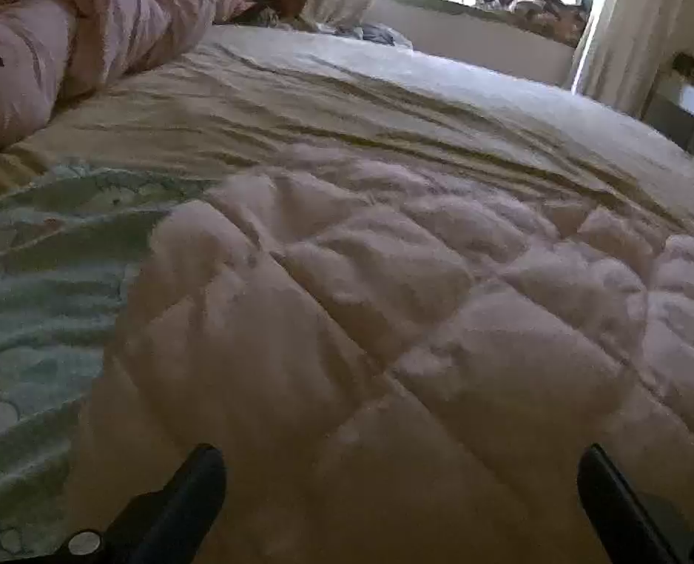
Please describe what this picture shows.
The picture shows a pale pink quilted textile lying on a bed with rumpled sheets, with two dark gripper fingers at the lower edge and curtains in the background.
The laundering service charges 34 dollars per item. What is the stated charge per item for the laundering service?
34 dollars
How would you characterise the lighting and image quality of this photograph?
The scene is dim and somewhat grainy, with brighter light at the top.
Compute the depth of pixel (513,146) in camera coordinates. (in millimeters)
657mm
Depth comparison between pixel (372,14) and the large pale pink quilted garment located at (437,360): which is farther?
Pixel (372,14)
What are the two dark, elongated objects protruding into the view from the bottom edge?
Gripper fingers
